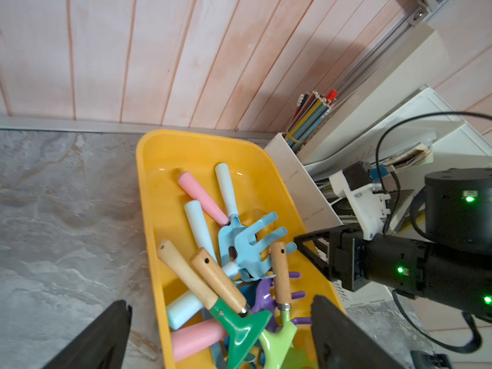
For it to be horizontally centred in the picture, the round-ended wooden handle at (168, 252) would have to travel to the right.
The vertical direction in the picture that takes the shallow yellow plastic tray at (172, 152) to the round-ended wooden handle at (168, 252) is down.
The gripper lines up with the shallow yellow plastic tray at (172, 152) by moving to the left.
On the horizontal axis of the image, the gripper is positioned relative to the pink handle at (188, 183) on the right.
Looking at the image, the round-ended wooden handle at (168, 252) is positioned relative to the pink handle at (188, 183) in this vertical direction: down.
